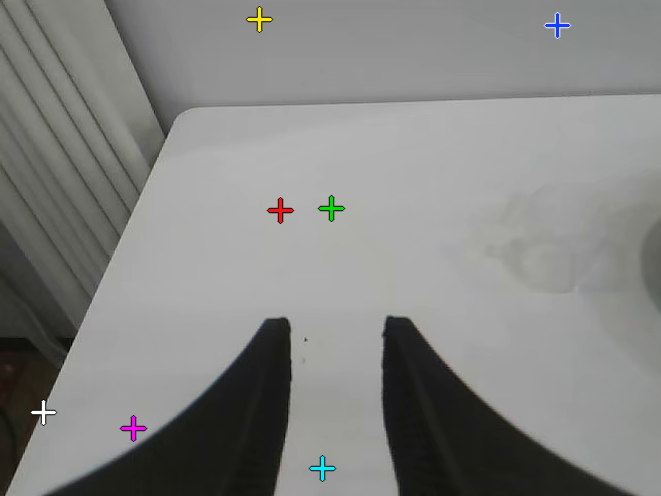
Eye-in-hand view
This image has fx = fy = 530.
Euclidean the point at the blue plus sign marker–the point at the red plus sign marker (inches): 15
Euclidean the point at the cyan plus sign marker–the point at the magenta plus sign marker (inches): 6
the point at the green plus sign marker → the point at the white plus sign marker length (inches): 13
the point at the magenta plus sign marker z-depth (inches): 18
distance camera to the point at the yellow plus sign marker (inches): 26
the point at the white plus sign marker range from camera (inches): 18
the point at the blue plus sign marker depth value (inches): 25
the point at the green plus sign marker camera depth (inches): 23
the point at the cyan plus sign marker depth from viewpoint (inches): 16
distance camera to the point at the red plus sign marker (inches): 23
